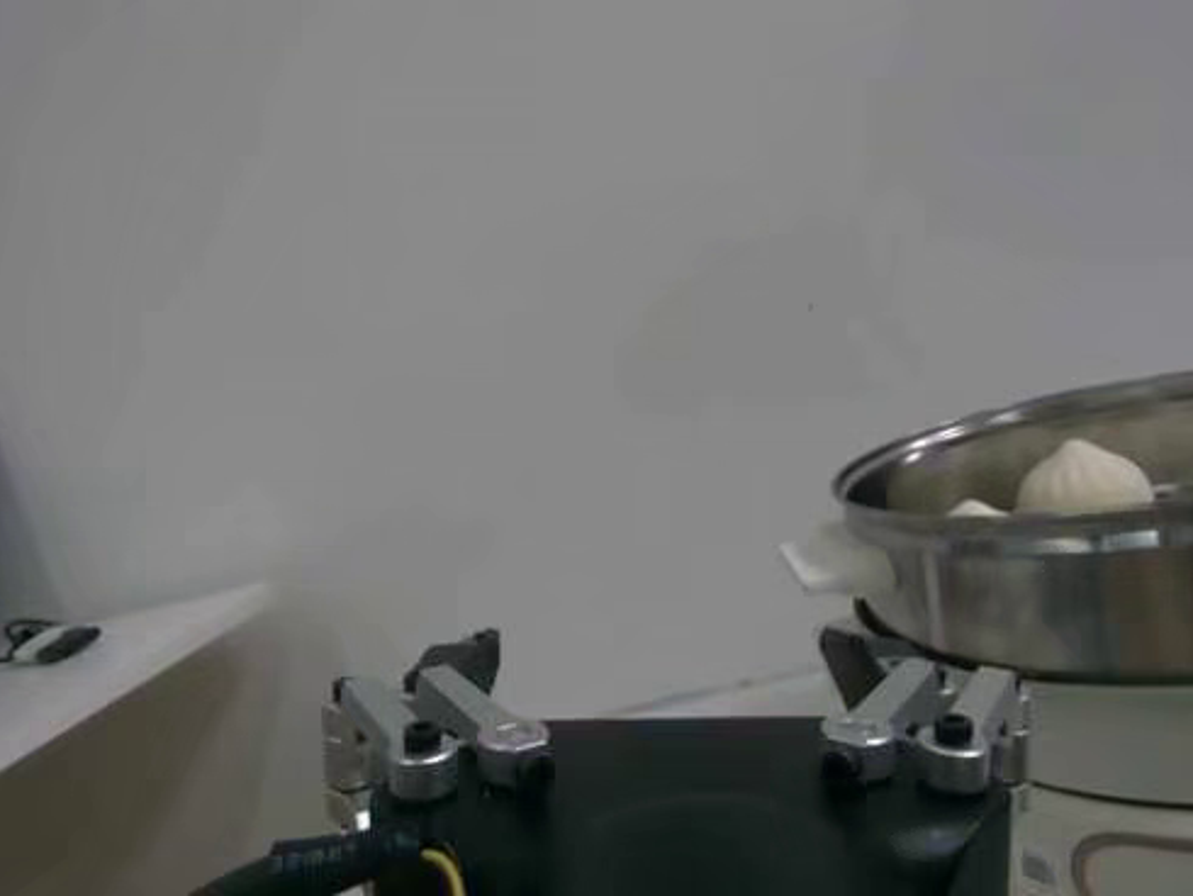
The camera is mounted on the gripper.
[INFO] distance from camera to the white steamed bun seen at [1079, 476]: 481 mm.
